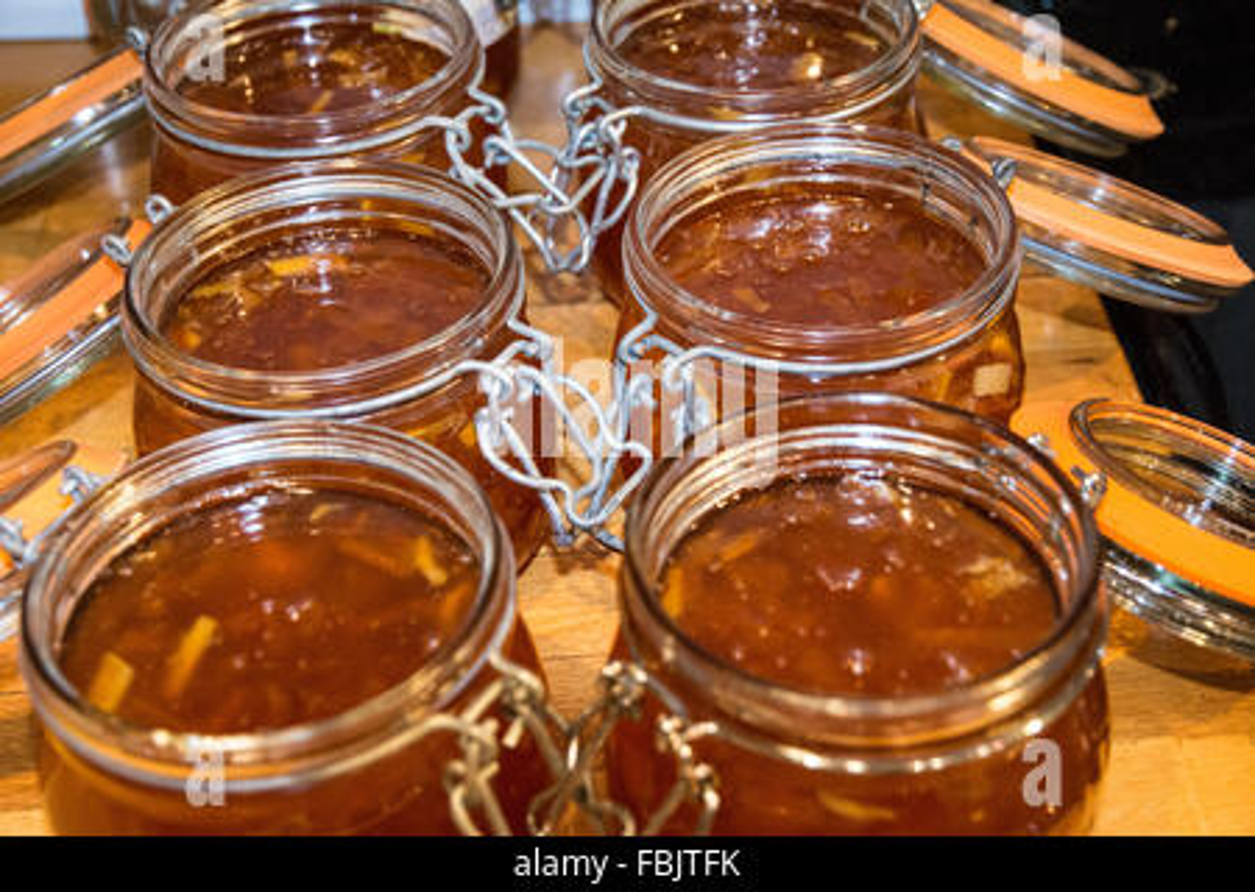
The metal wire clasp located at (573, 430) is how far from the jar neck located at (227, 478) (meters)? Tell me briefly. Roughly 0.074 m in a straight line.
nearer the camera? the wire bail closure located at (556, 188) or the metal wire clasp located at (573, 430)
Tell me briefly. That's the metal wire clasp.
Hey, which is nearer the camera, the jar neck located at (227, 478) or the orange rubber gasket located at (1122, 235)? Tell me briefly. That would be the jar neck.
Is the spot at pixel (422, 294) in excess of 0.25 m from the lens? Yes.
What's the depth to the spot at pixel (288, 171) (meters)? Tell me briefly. Depth: 0.564 m.
